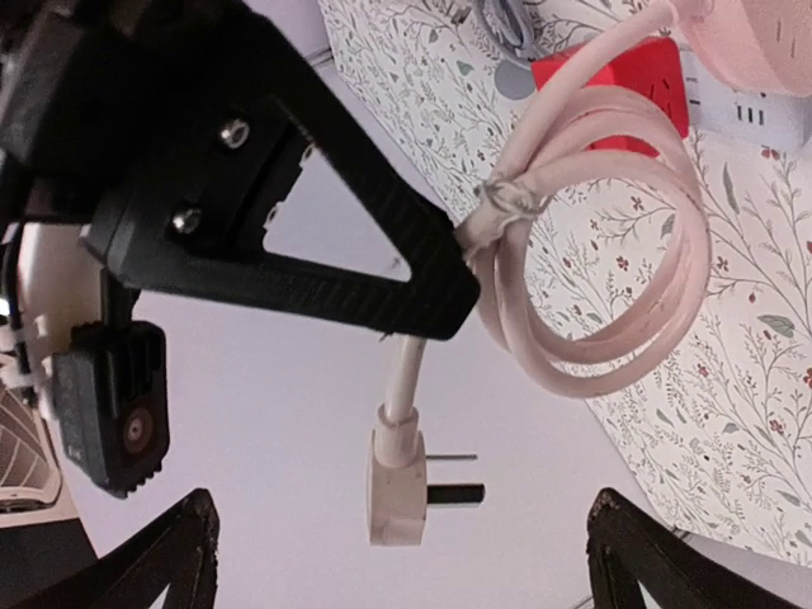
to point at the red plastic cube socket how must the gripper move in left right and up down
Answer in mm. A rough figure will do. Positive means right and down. 119, -117
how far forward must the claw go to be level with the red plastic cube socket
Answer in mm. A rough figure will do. 135
